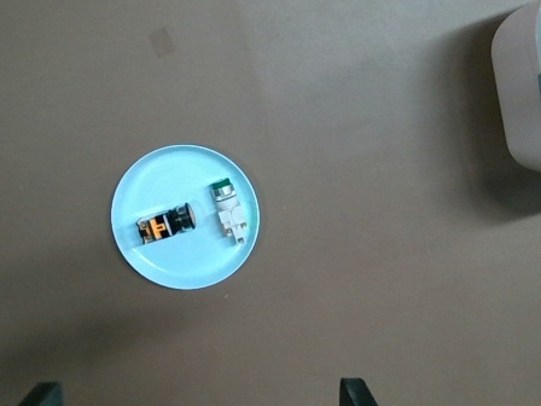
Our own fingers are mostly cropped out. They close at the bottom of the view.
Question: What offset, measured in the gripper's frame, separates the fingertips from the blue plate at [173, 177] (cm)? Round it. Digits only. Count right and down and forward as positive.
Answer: (-7, -7, 43)

